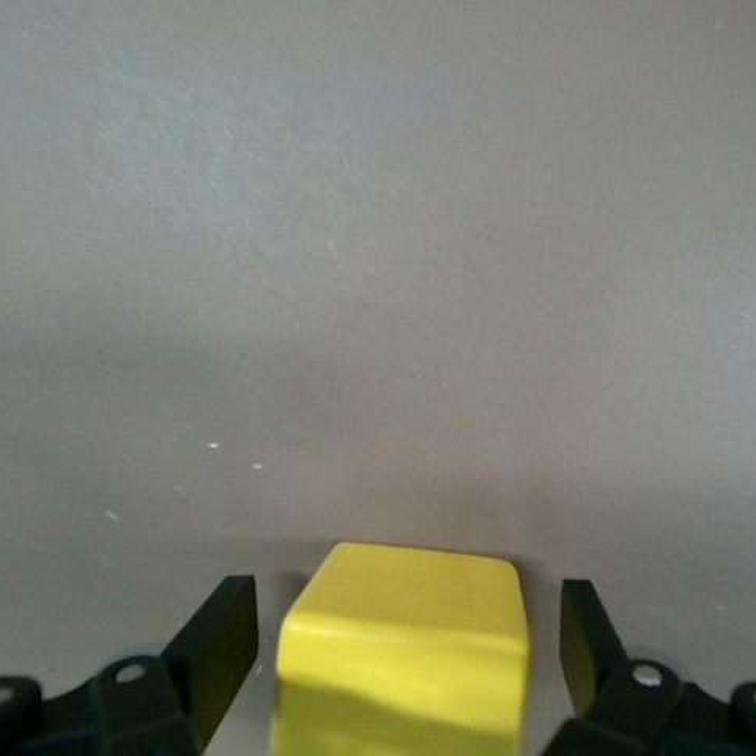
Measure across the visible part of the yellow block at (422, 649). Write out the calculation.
Real span ≈ 4.9 cm
Opposite edges: (279, 649), (528, 649)
Apparent span = 528 - 279 = 249 px
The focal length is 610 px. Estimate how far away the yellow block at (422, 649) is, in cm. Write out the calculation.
Distance = focal length * real span / apparent span = 610 * 4.9 / 249 = 12.0 cm
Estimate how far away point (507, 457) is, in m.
0.163
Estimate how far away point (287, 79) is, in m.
0.158
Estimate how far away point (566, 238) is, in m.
0.159
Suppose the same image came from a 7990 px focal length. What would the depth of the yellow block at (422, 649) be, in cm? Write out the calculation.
Distance = focal length * real span / apparent span = 7990 * 4.9 / 249 = 157.2 cm
